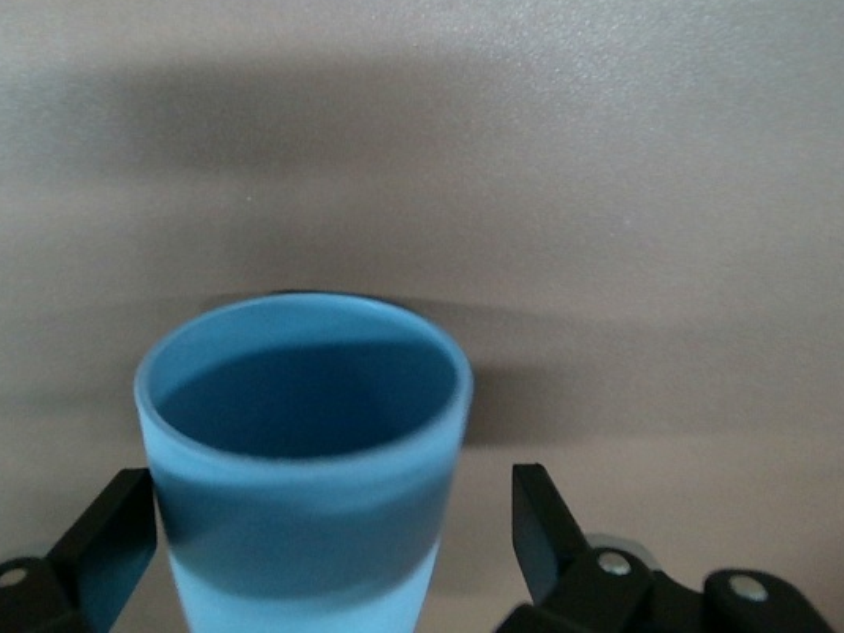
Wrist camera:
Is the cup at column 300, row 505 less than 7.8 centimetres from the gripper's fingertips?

Yes

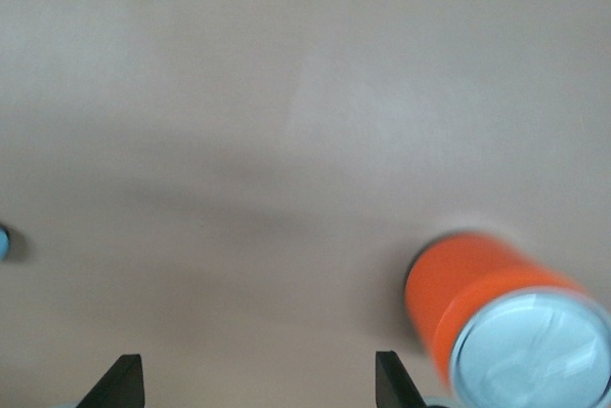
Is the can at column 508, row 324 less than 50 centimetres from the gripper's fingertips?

Yes

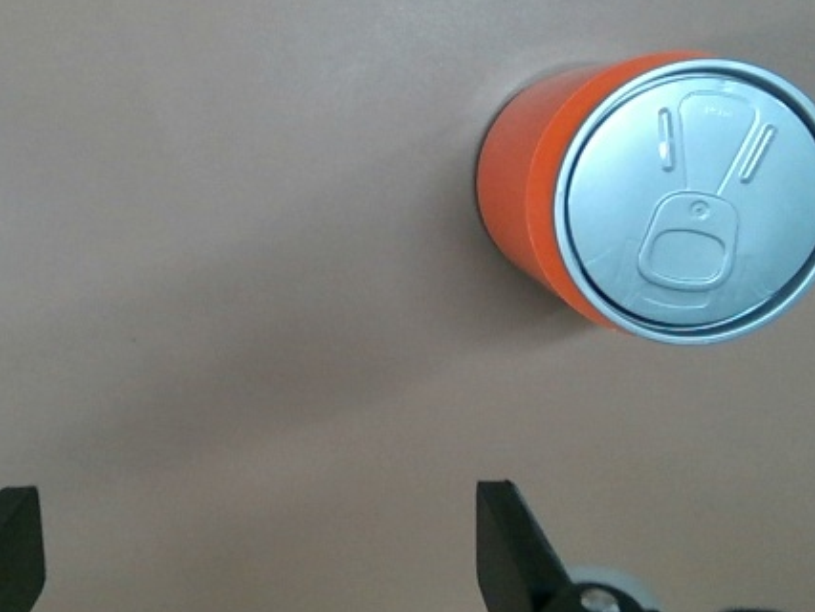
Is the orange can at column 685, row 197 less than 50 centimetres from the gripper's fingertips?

Yes

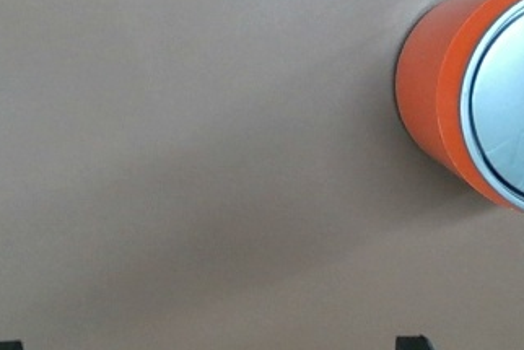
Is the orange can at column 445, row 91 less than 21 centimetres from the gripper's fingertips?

No

